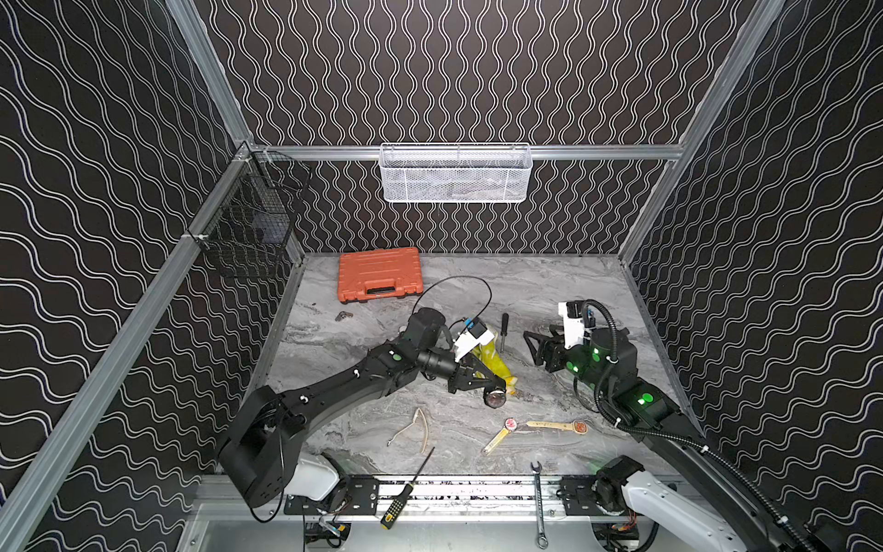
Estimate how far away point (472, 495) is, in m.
0.774
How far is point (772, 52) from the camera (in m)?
0.712
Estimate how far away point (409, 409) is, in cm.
88.4
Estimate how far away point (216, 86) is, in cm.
80.7
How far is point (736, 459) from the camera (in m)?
0.785
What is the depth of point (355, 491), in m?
0.762
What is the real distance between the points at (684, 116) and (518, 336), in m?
0.724
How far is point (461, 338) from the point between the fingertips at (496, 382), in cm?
12.7
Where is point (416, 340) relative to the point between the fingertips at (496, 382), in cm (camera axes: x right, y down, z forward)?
-16.1, -10.0, -8.3
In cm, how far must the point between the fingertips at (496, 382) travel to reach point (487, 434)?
21.0
